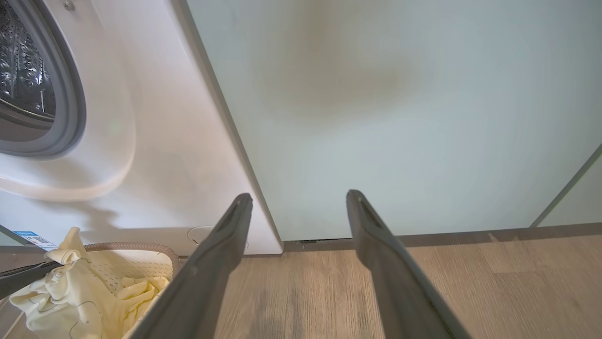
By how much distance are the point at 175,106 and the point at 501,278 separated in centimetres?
57.2

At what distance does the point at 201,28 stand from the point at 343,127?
0.503 ft

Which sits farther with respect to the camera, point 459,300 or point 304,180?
point 459,300

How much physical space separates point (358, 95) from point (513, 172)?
23.2cm

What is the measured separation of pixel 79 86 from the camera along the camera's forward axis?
0.780ft

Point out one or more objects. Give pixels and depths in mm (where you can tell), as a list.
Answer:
- pale green cabinet panel (376, 117): 230 mm
- drum (23, 71)

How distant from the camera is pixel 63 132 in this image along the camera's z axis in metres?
0.281

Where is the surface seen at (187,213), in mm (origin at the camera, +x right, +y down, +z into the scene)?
(-179, 68, 363)

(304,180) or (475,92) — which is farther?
(304,180)

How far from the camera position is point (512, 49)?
0.179 meters

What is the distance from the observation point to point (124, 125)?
263 mm

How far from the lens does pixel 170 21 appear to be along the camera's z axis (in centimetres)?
17.5

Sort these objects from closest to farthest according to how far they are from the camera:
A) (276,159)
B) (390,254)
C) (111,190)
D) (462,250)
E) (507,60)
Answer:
(390,254) < (507,60) < (276,159) < (111,190) < (462,250)

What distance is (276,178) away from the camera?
0.974ft

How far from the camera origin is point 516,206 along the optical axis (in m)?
0.323

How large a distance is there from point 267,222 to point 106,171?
0.826 ft

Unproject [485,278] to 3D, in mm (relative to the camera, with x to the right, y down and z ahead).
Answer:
(330, 194, 397)

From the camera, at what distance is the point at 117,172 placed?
319 mm
